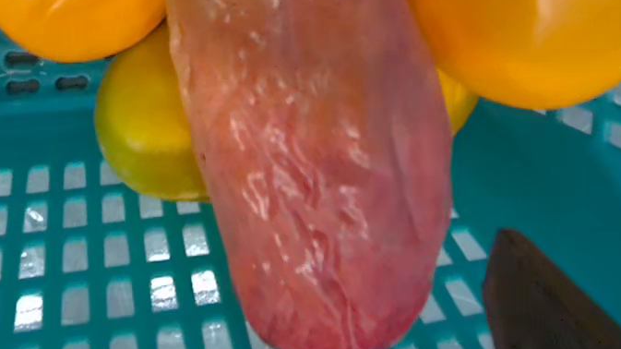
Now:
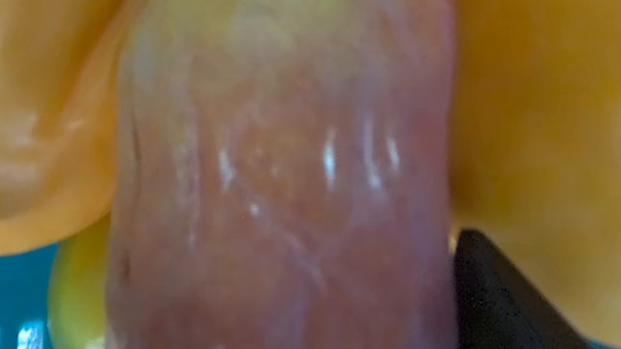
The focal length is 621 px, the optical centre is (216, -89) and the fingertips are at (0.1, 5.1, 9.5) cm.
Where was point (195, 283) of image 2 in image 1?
[220, 12]
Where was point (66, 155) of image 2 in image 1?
out of view
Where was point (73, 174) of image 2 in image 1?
out of view
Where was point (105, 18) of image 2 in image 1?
out of view
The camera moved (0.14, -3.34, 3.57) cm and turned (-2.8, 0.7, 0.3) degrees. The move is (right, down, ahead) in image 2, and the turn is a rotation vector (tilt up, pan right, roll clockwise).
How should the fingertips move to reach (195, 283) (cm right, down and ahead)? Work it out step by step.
Match in image 1: (220, 12)
Lens distortion: small
Corrected for the turn = (220, 12) rotated by (2.8, -0.7, -0.3) degrees = (213, -19)
Shift in y = -19 − 283 = -302 px
Pixels from centre = -19 − (-89) = 70 px
Depth = (focal length × move down − pixels from centre × move ahead) / shift = (621 × (-3.34) − 70 × 3.57) / (-302) = (-2074.14 − 249.9) / (-302) = -2324.04 / (-302) = 7.7 cm
Right of the camera ≈ -0.3 cm
Down from the camera ≈ 4.3 cm
From the fingertips = (right, down, depth) − fingertips = (-0.3, 4.3, 7.7) − (0.1, 5.1, 9.5) = (-0.4, -0.8, -1.8) cm
Between the fingers? maybe
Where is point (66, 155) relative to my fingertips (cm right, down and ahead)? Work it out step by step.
Match in image 1: out of view, so can't triangulate
Depth by eye ≈ 10.5 cm
Right of the camera ≈ -2.5 cm
Down from the camera ≈ 3.9 cm
From the fingertips = (right, down, depth) − fingertips = (-2.5, 3.9, 10.5) − (0.1, 5.1, 9.5) = (-2.6, -1.2, 1.0) cm
Between the fingers? maybe
